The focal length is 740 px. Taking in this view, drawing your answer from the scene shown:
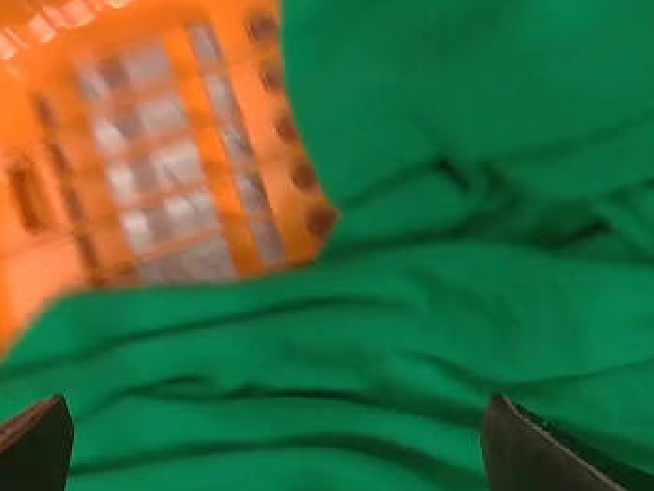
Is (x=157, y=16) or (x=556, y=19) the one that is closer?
(x=556, y=19)

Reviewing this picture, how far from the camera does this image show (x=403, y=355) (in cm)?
21.2

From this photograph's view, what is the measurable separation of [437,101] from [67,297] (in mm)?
128

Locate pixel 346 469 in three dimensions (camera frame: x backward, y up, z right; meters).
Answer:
(-0.207, -0.064, 0.006)

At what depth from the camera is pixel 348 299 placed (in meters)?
0.21

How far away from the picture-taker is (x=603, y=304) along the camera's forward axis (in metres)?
0.20

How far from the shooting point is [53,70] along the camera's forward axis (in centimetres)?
23.3

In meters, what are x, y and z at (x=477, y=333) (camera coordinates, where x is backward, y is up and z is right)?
(-0.207, -0.025, 0.042)

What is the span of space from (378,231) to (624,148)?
0.07 meters

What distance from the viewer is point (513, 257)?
206 millimetres

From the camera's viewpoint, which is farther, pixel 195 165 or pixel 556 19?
pixel 195 165

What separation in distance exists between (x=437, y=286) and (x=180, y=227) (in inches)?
3.22

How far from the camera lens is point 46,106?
9.24 inches

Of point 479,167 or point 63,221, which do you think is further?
point 63,221

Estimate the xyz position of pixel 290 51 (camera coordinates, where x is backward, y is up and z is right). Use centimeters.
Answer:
(-21.6, 5.5, -1.1)

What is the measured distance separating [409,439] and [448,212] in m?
0.07

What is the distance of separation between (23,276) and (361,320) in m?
0.12

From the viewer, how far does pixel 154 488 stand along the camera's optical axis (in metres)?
0.21

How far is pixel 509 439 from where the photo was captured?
0.13m

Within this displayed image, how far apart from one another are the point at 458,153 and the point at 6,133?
144 mm

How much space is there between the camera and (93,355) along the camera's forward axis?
9.00 inches
